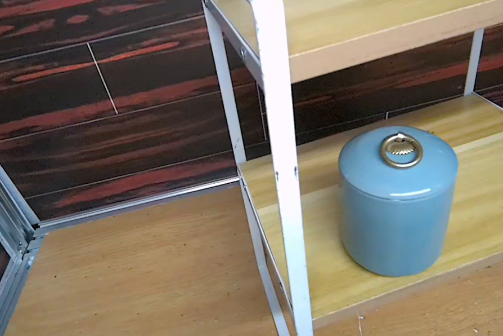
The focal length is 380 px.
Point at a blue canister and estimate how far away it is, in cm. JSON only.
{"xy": [396, 164], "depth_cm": 22.8}
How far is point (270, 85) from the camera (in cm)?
15.8
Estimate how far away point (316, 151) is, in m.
0.41
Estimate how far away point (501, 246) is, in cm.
27.7
